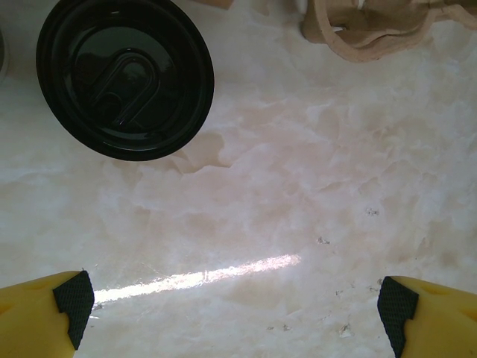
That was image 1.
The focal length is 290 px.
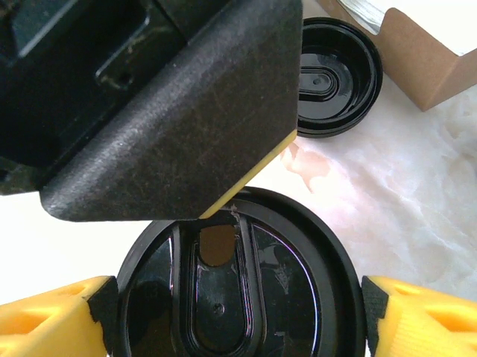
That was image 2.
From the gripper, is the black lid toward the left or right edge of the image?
Right
